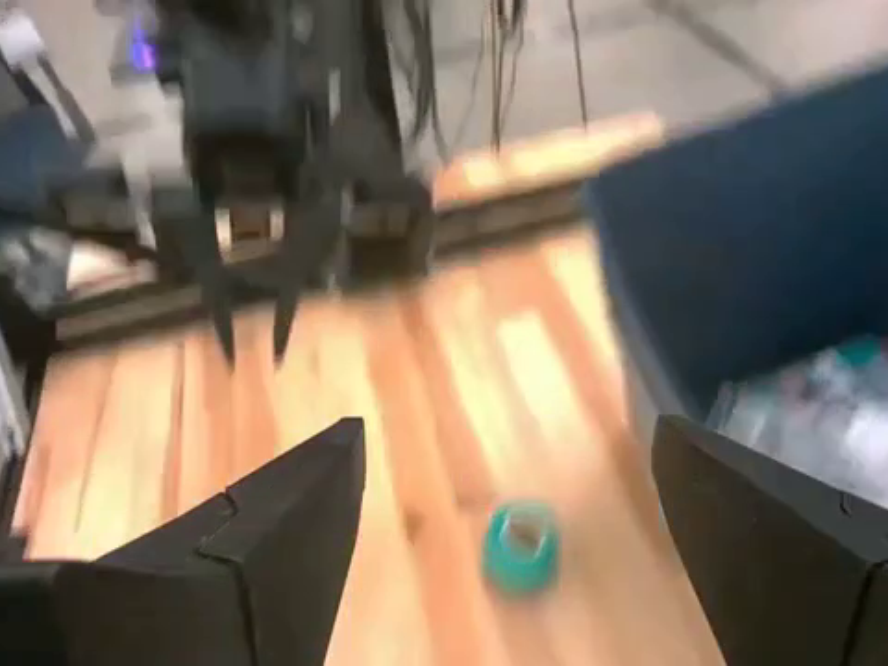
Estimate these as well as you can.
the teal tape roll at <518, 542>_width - 5.1 cm
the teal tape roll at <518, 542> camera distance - 40.9 cm
